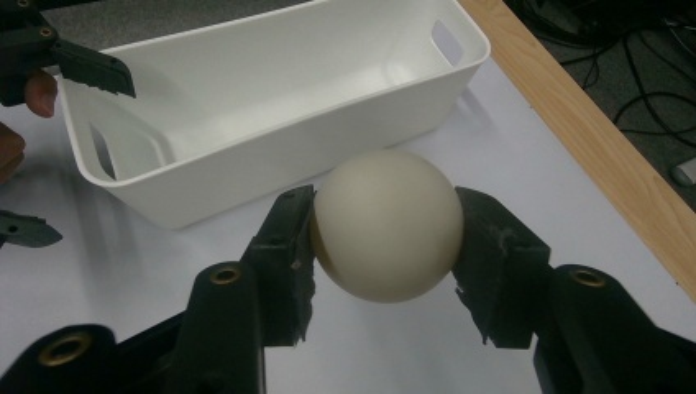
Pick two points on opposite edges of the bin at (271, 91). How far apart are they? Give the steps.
Physical size: about 26.8 cm
Opposite edges: (74, 154), (488, 57)
Size in the image = sqrt((488 - 74)^2 + (154 - 57)^2) = 425 px
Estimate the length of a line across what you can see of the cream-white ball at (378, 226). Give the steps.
Physical size: about 3.6 cm
Opposite edges: (318, 234), (463, 217)
Size in the image = sqrt((463 - 318)^2 + (234 - 217)^2) = 146 px
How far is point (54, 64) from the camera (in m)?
0.210
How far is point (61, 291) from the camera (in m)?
0.251
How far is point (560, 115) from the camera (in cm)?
39.5
